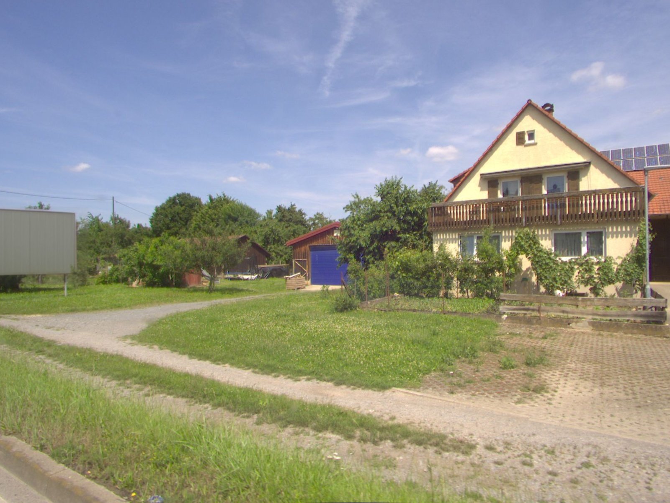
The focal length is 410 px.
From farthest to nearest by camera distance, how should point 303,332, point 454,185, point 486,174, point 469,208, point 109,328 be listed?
point 454,185
point 486,174
point 469,208
point 109,328
point 303,332

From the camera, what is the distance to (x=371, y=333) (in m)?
9.73

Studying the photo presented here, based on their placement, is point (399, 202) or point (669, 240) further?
point (669, 240)

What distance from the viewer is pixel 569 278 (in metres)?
16.3

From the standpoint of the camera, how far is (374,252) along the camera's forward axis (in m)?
25.4

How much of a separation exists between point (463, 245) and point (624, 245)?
20.8 feet

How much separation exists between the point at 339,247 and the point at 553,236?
13479 millimetres

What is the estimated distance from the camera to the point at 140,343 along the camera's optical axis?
9.95 meters

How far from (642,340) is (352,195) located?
60070 millimetres

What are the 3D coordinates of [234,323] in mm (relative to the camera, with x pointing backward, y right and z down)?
(-11795, -2839, 1959)

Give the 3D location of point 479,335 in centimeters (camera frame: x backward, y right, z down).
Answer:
(-980, 353, 196)

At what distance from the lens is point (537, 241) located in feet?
56.5

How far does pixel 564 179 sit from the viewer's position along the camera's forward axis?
19458mm

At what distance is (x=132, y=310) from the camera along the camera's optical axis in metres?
17.7

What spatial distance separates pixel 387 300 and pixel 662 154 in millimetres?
29036

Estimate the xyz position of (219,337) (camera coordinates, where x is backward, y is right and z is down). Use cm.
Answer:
(-987, -274, 195)

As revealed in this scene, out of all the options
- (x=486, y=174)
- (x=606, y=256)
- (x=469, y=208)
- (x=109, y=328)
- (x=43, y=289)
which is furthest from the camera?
(x=43, y=289)

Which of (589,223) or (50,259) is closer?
(589,223)

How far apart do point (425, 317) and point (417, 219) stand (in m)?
12.6

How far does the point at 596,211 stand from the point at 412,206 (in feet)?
34.5

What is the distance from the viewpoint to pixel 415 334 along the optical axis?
9687 mm

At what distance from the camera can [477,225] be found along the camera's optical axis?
19257mm

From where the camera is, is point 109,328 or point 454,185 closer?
point 109,328
